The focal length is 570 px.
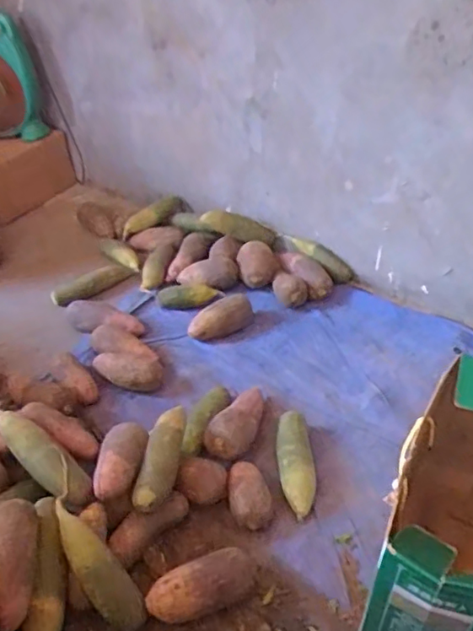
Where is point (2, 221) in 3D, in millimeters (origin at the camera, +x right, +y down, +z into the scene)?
(-594, -239, 1434)

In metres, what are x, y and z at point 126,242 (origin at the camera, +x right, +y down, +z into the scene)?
(-0.284, -0.188, 1.458)

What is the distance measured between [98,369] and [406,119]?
78.7cm

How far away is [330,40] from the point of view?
1139 millimetres

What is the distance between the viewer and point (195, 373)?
3.817ft

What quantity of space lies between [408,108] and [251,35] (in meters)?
0.36

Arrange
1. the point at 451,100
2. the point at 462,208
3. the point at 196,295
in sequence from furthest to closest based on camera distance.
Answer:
the point at 196,295 → the point at 462,208 → the point at 451,100

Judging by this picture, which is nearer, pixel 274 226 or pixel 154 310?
pixel 154 310

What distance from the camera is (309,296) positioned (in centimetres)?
132.1

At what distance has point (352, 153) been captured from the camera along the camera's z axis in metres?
1.25

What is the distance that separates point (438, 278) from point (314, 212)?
32.1cm

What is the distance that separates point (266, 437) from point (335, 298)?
0.44 meters

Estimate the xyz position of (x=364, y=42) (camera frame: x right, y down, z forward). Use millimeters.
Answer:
(250, -531, 1115)

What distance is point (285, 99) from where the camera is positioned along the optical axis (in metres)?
1.26

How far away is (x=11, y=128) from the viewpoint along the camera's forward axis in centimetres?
147.7

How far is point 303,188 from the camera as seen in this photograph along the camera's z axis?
4.467 ft

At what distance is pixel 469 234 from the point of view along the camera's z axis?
3.954 ft

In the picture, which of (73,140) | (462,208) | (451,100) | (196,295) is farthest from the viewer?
(73,140)

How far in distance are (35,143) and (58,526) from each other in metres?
1.07

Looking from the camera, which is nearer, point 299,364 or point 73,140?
point 299,364

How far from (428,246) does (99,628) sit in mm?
975

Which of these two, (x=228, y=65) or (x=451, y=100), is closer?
(x=451, y=100)

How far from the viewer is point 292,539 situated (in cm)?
90.1
